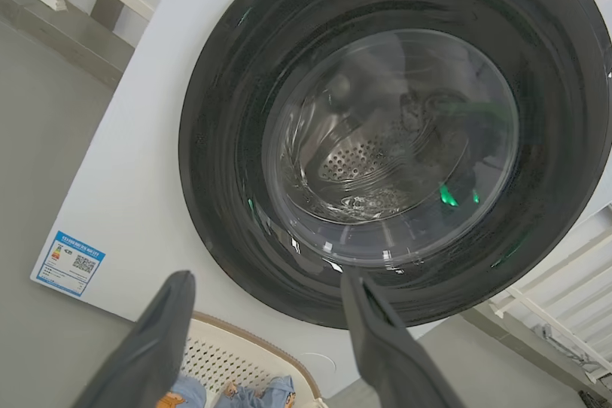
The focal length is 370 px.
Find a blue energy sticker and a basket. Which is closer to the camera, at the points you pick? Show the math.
Blue energy sticker: at (73, 259), depth ≈ 49.4 cm
Basket: at (227, 355), depth ≈ 56.8 cm
Compare the depths: 49.4 < 56.8
Closer: blue energy sticker
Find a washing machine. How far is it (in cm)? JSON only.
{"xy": [381, 114], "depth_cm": 44.4}
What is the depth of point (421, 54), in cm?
38.2
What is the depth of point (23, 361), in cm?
45.9
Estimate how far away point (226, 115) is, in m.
0.37
